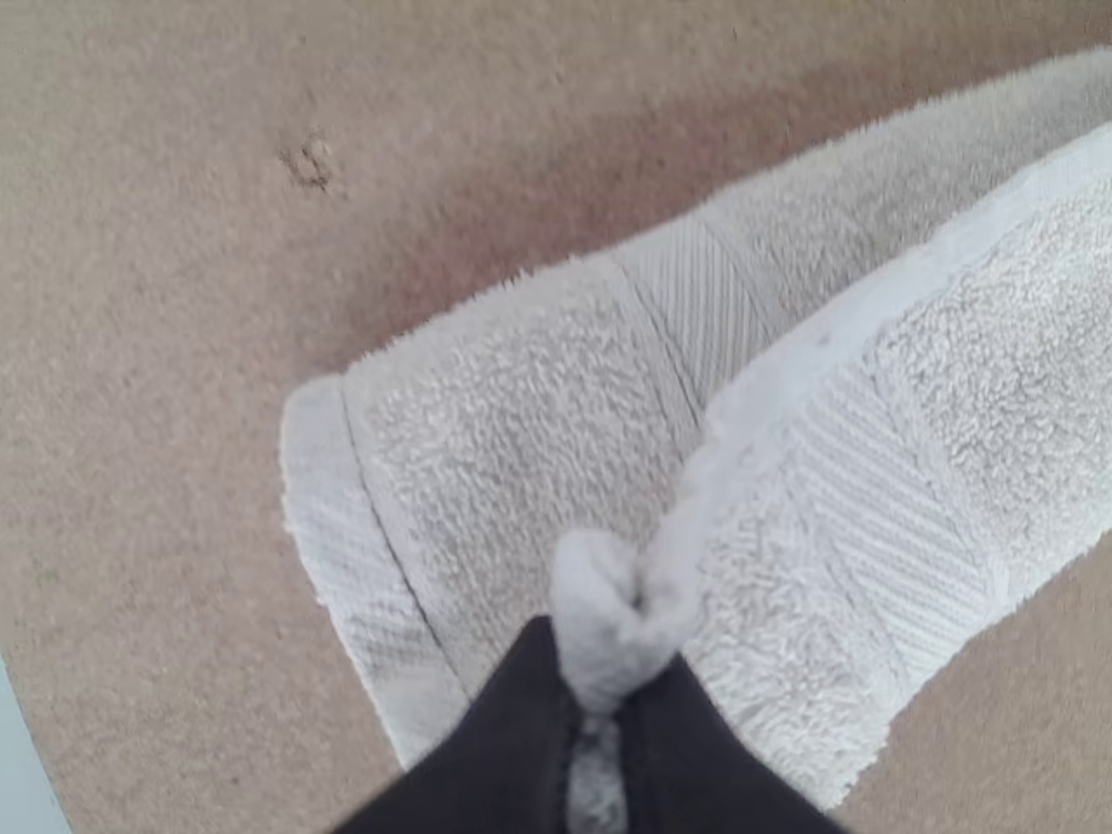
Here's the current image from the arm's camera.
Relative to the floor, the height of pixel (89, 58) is 0 millimeters.
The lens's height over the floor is 195 millimeters.
